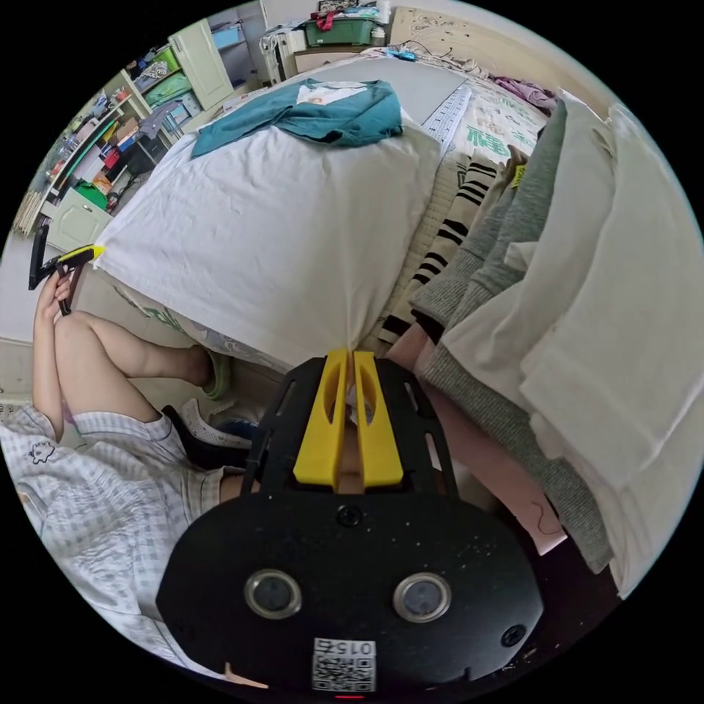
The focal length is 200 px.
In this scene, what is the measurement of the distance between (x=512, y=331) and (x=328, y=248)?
0.674 feet

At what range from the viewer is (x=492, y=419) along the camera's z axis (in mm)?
116

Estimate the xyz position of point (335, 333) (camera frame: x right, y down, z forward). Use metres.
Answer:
(-0.019, -0.024, 0.219)

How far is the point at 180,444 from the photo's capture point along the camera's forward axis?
1.347 ft

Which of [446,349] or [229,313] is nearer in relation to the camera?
[446,349]

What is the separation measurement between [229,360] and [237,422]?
0.240 metres

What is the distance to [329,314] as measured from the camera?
0.219 meters

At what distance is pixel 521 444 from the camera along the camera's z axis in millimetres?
100

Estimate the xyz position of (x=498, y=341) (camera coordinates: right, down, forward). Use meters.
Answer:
(0.086, -0.009, 0.105)

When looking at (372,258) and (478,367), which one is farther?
(372,258)

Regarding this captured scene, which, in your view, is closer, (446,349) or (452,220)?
(446,349)

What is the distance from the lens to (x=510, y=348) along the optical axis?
0.331ft

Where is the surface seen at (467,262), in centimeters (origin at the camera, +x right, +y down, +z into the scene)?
(10.1, -8.2, 15.6)

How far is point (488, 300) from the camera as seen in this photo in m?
0.119

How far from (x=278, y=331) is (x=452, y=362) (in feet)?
0.588

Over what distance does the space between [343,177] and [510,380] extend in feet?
1.041

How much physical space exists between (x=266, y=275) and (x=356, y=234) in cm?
11.8

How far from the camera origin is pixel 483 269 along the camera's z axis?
0.125 meters

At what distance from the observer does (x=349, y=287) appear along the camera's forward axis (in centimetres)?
21.9

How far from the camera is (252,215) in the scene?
0.745 feet

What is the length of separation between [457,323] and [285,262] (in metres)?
0.197
